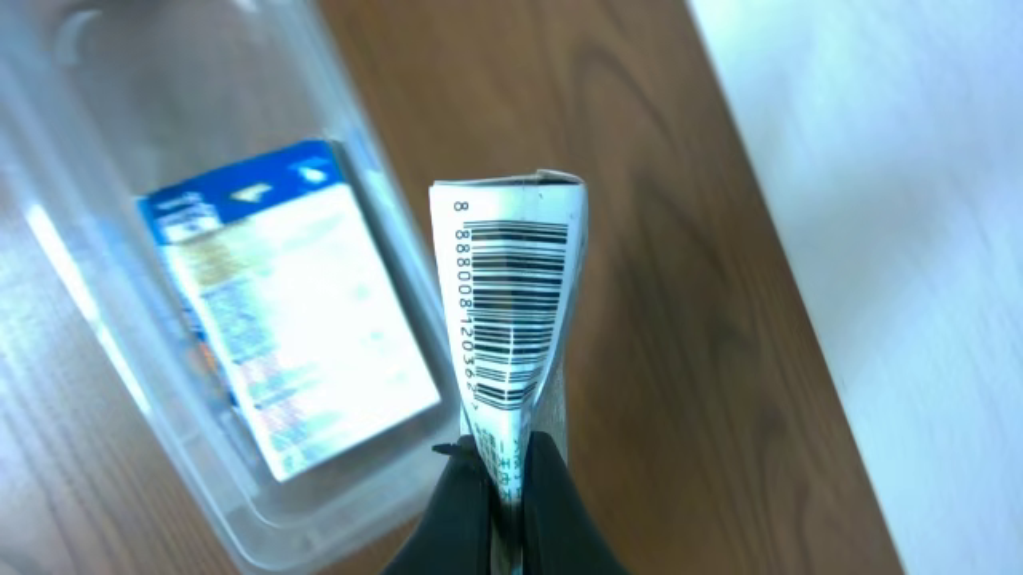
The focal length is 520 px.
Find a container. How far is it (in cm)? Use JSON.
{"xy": [157, 90], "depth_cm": 29.3}
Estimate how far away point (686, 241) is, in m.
0.41
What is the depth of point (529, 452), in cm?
8.3
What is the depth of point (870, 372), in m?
0.41
